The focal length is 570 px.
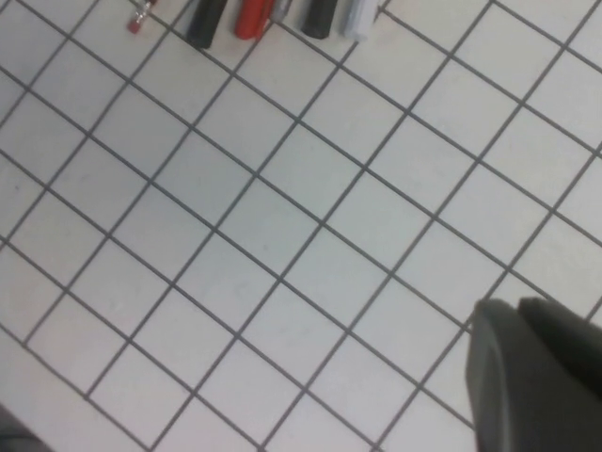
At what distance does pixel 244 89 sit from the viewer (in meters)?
0.335

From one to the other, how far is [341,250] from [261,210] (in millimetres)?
52

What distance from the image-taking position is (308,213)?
1.068 ft

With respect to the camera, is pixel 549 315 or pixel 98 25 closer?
pixel 549 315

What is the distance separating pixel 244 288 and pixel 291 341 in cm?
4.0

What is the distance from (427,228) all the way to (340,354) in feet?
0.282

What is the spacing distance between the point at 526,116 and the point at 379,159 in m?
0.084

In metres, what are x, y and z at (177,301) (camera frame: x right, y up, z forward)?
(-0.067, -0.040, 0.329)

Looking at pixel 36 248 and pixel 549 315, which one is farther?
pixel 36 248

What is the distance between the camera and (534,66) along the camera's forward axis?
0.321 m

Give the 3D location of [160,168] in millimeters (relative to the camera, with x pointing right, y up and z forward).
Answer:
(-78, 38, 335)

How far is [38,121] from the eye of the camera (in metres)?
0.345

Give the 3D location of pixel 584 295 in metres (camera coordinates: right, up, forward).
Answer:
(0.158, -0.034, 0.311)

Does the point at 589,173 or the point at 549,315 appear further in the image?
the point at 589,173

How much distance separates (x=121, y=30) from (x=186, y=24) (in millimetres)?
39

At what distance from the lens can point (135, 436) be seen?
0.324 m

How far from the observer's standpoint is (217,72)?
33.6 centimetres

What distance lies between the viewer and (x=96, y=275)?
334 millimetres

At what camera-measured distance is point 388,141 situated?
32.5 cm

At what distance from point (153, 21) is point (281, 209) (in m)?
0.134

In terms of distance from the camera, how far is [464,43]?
32.3 centimetres
